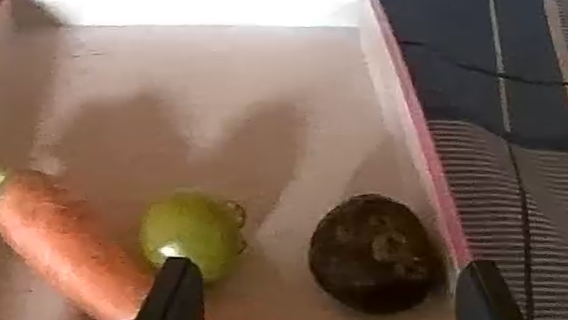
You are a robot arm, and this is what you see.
To widen the gap between the long orange carrot @ [78, 248] and the dark wrinkled fruit @ [375, 256] by nudging only the dark wrinkled fruit @ [375, 256], which side of the dark wrinkled fruit @ [375, 256] do you touch, left or right, in the camera's view? Answer: left
If I want to set a napkin beside the round green tomato @ [192, 234] on the side away from the long orange carrot @ [78, 248], which side of the round green tomato @ [192, 234] is that in the image, right or left? Answer: right
Of the two upright gridlines in a rule-of-thirds overlay, which one, left or right, is closer to the shallow pink-rimmed white tray @ [402, 83]? Answer: right
A hand reaching in from which edge of the photo is more likely to knock the dark wrinkled fruit @ [375, 256], right or left? Answer: right
